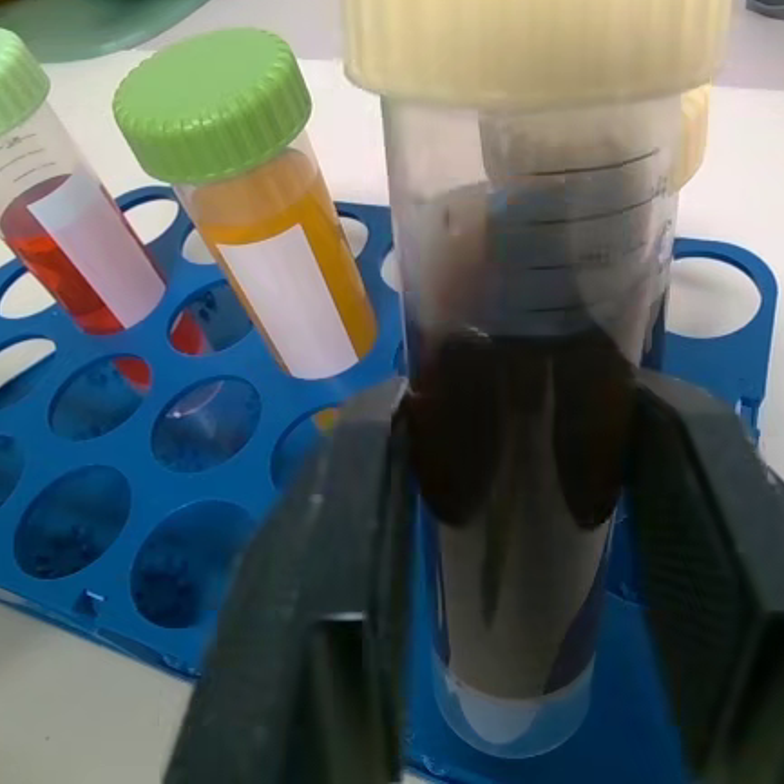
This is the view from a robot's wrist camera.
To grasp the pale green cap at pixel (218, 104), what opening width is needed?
1.4 inches

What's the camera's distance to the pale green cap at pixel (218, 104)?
5.0 inches

